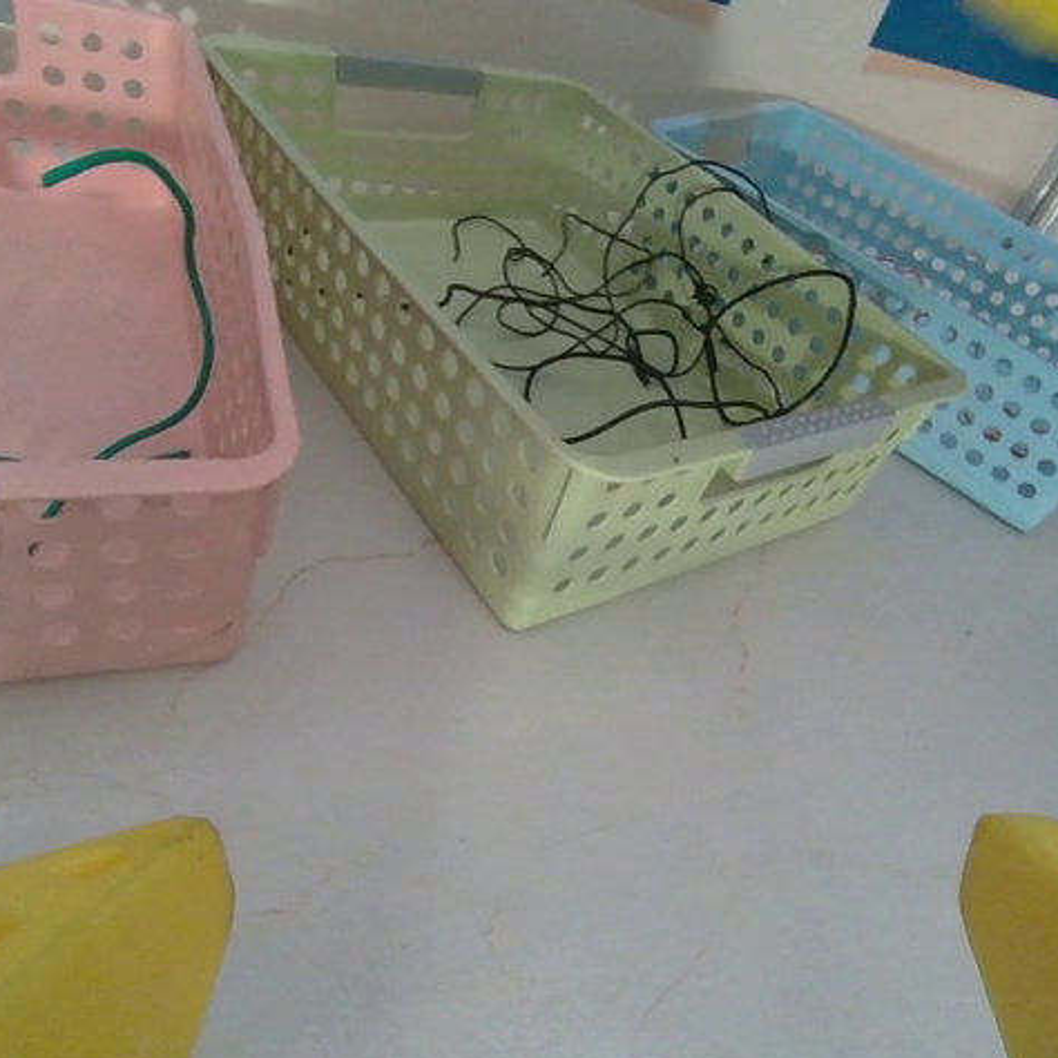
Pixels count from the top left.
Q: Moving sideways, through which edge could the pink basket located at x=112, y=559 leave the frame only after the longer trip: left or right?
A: Right
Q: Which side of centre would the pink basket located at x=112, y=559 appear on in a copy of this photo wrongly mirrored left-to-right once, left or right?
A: Right
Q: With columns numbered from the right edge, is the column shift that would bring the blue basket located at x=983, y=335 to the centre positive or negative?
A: Positive
